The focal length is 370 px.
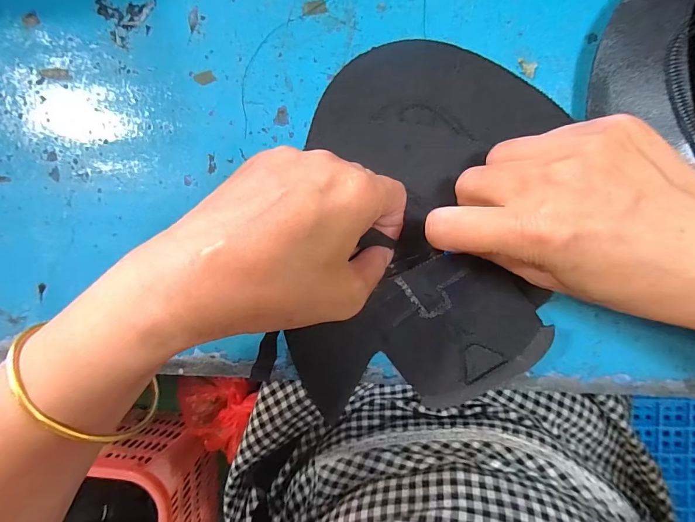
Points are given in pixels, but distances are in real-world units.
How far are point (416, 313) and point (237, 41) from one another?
197mm

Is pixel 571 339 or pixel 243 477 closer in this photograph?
pixel 571 339

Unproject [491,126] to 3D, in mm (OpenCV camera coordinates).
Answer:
(83, -77, 214)

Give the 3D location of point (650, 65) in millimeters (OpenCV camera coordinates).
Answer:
(157, -101, 193)

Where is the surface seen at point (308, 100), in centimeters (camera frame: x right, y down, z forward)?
(-2.4, -9.7, 22.5)

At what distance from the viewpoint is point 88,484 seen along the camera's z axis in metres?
0.891

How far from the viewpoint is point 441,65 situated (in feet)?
0.711

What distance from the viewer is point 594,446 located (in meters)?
0.335

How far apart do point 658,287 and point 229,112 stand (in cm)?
23.5

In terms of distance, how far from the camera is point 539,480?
0.273m

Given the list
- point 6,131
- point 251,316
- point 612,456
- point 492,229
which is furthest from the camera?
point 612,456

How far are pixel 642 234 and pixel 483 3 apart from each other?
159 mm

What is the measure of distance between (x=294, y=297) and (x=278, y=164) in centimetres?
6.1

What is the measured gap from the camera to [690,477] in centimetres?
64.1

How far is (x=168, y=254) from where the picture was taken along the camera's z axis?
132 mm

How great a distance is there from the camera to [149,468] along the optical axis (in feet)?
2.454

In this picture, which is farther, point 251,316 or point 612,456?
point 612,456

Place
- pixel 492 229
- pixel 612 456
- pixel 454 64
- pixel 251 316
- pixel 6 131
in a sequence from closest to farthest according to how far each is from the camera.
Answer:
1. pixel 251 316
2. pixel 492 229
3. pixel 454 64
4. pixel 6 131
5. pixel 612 456

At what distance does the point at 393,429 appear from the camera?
0.320 metres

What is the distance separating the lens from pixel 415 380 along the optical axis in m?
0.231

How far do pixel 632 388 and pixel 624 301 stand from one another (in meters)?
0.107

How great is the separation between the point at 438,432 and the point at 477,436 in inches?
1.19

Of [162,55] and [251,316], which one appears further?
[162,55]
